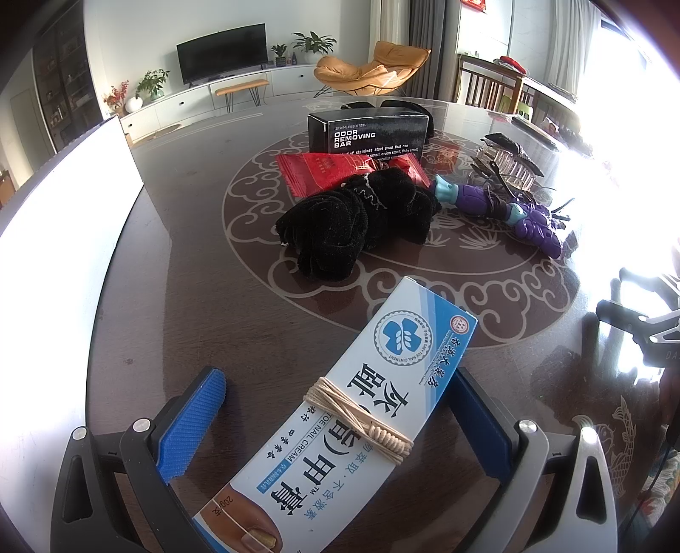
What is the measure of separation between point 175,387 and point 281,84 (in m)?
2.944

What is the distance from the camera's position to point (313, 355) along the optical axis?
12.5 cm

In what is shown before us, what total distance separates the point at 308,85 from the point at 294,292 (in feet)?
9.591

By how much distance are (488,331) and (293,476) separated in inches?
4.79

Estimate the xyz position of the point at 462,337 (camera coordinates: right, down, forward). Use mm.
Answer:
(53, 15, 99)

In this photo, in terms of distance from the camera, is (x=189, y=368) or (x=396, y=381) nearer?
(x=396, y=381)

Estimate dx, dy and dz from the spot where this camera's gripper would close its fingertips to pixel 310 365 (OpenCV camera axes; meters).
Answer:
(-0.010, -0.004, -0.008)

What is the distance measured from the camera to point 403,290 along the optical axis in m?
0.111

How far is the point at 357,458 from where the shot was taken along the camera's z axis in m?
0.076

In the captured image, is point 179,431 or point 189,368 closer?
point 179,431

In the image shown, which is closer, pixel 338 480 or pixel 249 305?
pixel 338 480

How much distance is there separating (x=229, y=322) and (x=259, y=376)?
0.116 feet

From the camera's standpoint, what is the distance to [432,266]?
0.512 ft

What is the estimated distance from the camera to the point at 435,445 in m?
0.099

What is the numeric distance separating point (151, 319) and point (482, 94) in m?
2.783

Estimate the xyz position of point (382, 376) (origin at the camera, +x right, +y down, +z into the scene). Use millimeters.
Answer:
(18, 27, 91)

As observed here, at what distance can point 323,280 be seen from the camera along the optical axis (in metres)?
0.149

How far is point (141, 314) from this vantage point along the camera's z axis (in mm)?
139

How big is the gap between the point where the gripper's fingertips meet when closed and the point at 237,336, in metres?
0.051

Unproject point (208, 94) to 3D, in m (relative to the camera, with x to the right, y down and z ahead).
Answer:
(-1.260, -2.079, 1.871)

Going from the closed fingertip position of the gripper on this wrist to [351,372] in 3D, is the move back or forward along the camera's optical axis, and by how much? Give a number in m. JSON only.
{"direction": "back", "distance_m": 0.039}

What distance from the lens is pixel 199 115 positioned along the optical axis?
2.007 m

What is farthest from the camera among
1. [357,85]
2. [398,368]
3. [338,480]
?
[357,85]

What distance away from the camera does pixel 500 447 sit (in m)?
0.063

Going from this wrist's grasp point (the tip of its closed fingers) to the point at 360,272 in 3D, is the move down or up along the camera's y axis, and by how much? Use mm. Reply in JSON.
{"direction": "up", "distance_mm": 51}

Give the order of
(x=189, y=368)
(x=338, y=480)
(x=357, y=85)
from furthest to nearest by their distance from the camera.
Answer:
1. (x=357, y=85)
2. (x=189, y=368)
3. (x=338, y=480)
